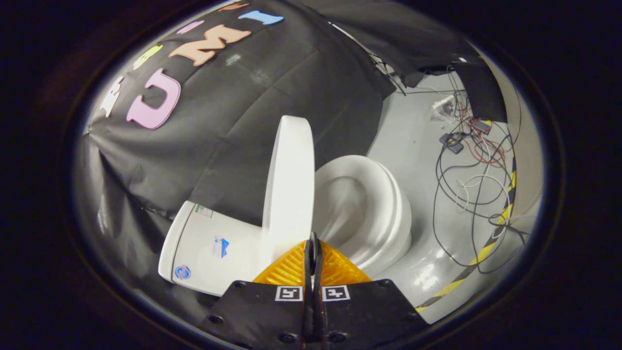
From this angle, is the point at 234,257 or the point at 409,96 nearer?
the point at 234,257

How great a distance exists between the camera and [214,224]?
0.419 metres

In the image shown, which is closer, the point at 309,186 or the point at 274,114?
the point at 309,186

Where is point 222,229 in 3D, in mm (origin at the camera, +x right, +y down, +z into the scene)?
(-294, 174, 425)

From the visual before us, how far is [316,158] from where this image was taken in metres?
0.760

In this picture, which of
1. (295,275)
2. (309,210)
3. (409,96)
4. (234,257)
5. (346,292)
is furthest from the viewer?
(409,96)

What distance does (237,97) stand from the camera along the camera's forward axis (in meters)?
0.509

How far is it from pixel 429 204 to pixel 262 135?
2.437ft

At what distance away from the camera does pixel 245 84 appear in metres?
0.497

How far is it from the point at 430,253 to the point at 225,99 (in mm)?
1027

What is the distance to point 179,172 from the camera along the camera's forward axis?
50.8cm

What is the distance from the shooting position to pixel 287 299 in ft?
0.183

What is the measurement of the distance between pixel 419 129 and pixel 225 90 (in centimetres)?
97.1

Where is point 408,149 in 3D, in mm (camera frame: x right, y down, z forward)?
(473, -181, 687)

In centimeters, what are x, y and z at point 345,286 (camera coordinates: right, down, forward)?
(1.6, 6.4, 6.5)

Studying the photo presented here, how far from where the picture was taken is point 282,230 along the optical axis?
0.130 m

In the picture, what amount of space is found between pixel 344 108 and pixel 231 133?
22.02 inches

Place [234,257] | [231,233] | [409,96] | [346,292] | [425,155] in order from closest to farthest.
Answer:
1. [346,292]
2. [234,257]
3. [231,233]
4. [425,155]
5. [409,96]

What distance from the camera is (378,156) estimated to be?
0.816m

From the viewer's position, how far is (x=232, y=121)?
54.4 cm

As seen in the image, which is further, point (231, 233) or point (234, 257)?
point (231, 233)

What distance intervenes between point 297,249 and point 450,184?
657 mm

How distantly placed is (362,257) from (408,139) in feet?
2.494
